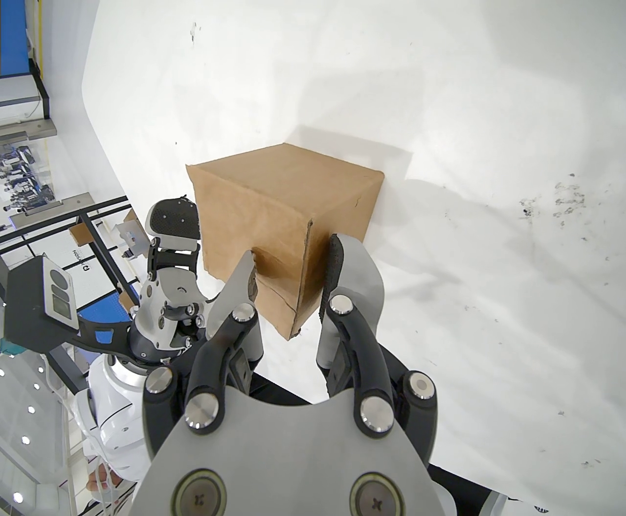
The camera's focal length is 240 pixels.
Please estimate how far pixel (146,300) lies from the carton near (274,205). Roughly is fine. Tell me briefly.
About 19 cm.
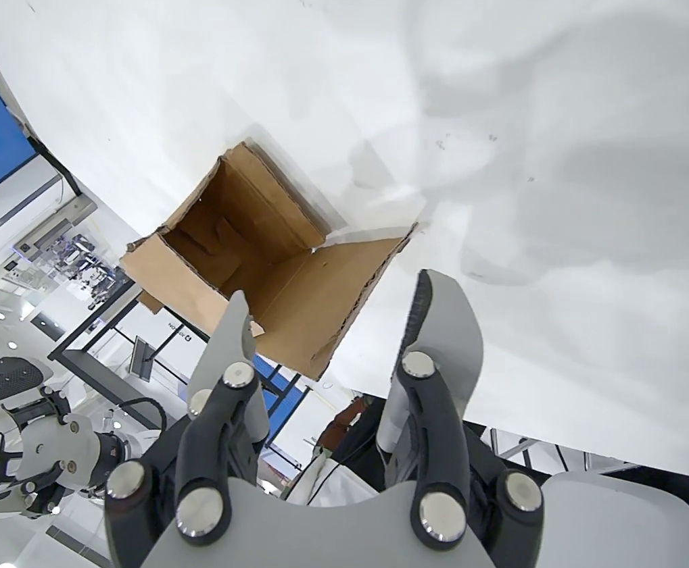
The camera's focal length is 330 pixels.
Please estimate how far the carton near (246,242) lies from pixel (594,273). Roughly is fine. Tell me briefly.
About 20 cm.
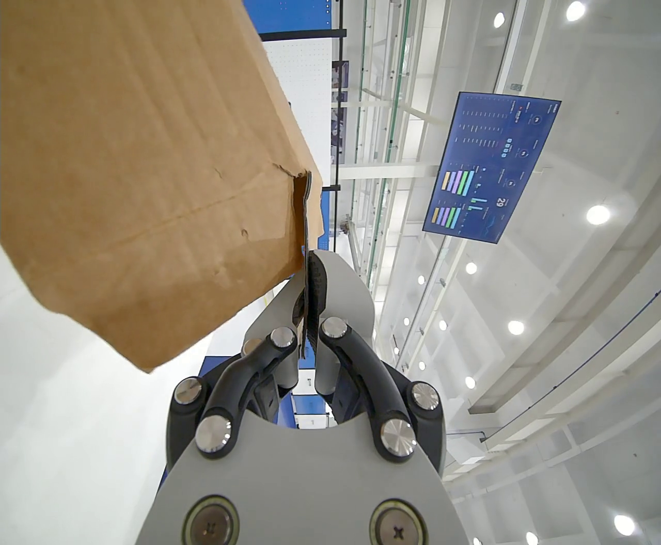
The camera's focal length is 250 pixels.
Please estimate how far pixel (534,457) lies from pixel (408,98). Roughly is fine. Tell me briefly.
About 568 cm.
